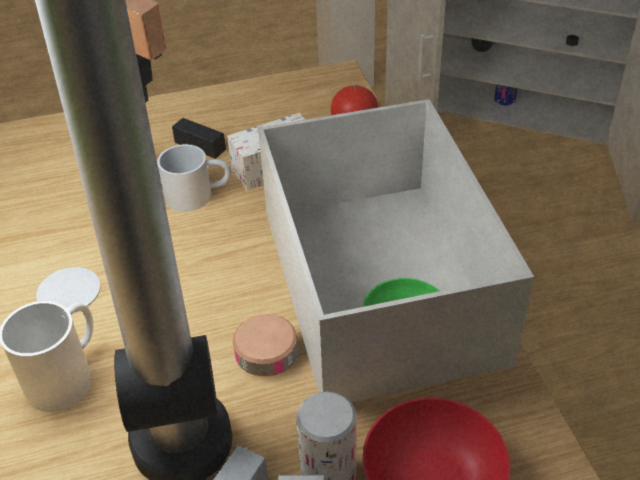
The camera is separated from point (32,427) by 1.080 m.
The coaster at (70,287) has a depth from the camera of 1.249 m.
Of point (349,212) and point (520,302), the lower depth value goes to point (520,302).
